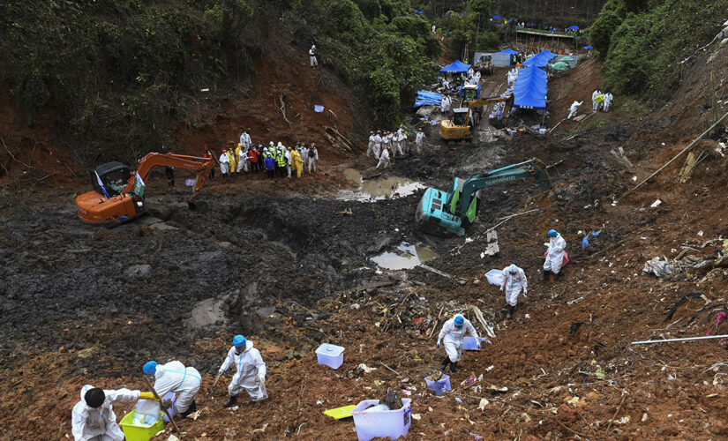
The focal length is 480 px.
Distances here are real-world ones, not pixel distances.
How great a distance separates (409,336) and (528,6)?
58556 millimetres

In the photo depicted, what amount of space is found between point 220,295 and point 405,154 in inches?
534

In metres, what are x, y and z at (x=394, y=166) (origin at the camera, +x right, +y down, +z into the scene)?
(1.33, -2.40, 21.36)

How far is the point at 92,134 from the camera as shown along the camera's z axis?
60.6 ft

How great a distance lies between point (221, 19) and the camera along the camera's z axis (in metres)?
21.5

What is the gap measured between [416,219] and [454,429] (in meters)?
9.58

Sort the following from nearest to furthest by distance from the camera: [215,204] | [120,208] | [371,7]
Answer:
[120,208] → [215,204] → [371,7]

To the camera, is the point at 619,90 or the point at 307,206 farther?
the point at 619,90

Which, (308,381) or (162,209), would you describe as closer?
(308,381)

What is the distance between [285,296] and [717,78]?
16.8m

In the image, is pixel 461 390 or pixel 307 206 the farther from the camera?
pixel 307 206

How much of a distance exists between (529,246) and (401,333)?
4.93 metres

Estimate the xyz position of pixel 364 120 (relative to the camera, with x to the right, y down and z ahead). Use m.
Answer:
(0.05, -5.27, 25.44)

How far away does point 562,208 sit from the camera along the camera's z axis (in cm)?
1355

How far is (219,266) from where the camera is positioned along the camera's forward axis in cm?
1215

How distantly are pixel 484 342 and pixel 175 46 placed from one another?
18482 mm

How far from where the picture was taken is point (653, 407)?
17.9 feet

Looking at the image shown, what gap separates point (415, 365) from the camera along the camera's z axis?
27.3 feet

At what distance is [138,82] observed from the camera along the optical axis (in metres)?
20.0

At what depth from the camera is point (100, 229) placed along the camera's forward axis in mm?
13266

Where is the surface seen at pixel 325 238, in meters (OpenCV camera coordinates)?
(-1.15, 0.54, 14.34)

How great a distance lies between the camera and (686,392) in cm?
557

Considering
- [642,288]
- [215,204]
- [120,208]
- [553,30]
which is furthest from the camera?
[553,30]
